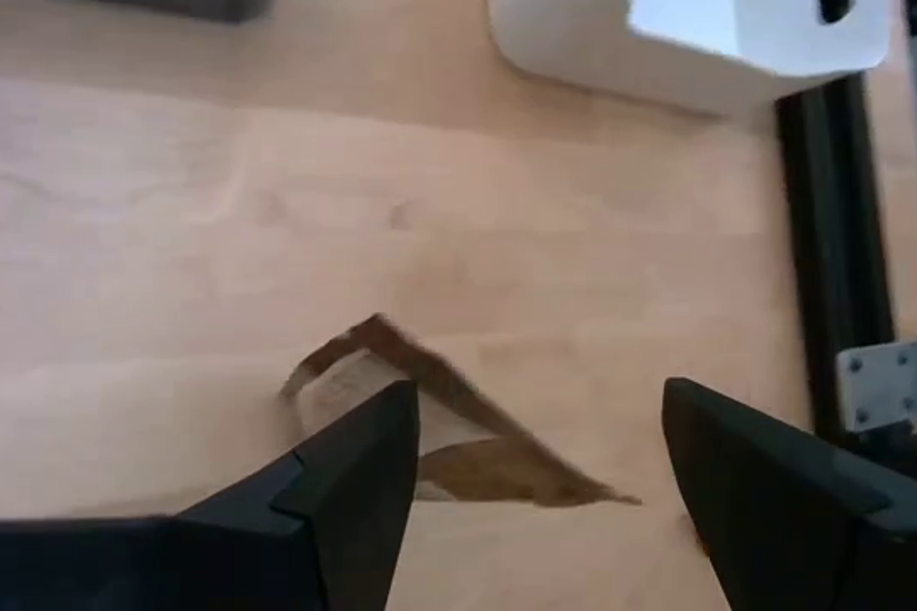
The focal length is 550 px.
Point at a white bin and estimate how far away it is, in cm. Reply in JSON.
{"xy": [714, 56], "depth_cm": 25.0}
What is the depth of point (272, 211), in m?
0.211
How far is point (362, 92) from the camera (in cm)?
23.1
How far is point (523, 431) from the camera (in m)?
0.253
